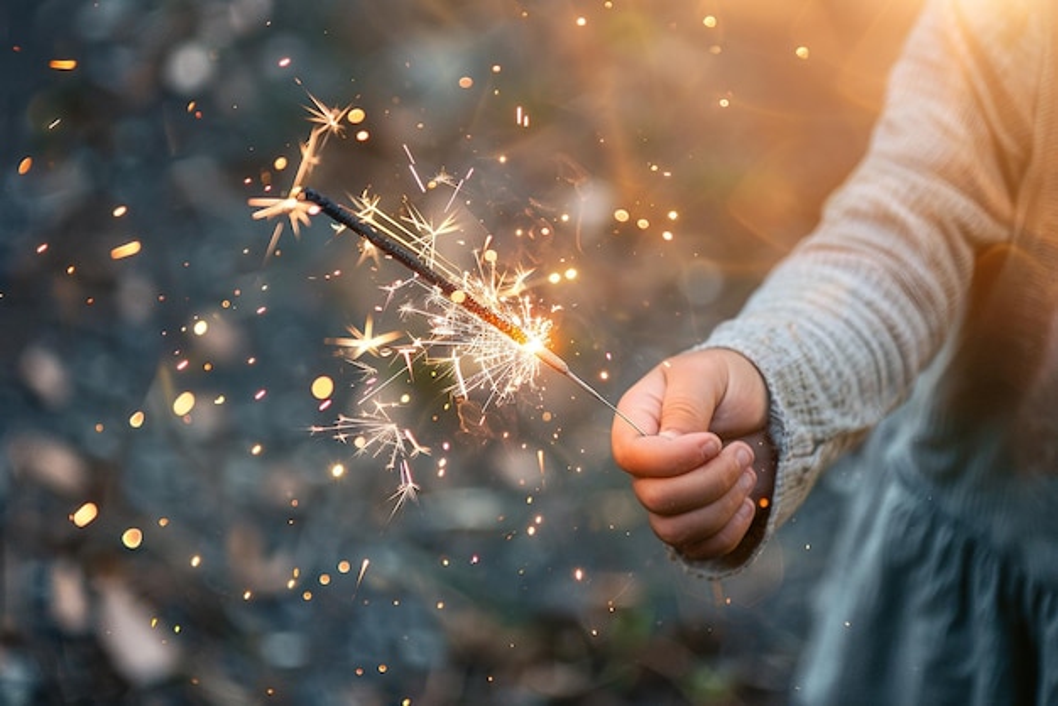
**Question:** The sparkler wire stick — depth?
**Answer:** 538 millimeters

